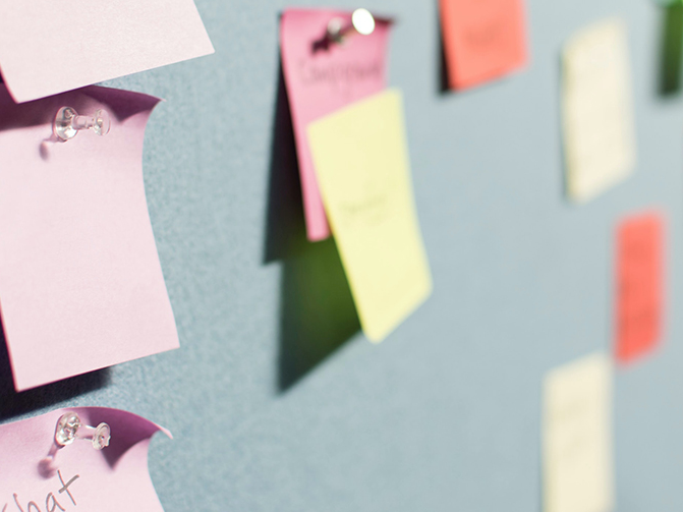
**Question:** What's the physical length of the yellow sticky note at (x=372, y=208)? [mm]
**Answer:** Approximately 78 mm.

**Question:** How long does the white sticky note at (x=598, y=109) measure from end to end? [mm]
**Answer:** Approximately 78 mm.

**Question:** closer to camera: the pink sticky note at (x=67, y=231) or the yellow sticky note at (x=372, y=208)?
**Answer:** The pink sticky note.

